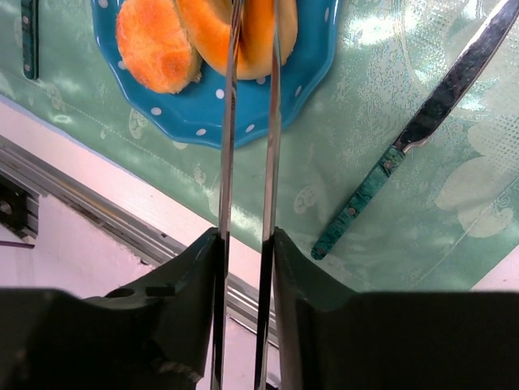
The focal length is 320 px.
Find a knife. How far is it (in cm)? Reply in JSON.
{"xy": [482, 48], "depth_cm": 18.3}
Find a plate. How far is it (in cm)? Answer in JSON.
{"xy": [190, 115], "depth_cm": 26.8}
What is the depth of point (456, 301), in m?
0.03
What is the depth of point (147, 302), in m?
0.06
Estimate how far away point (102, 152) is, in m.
0.33
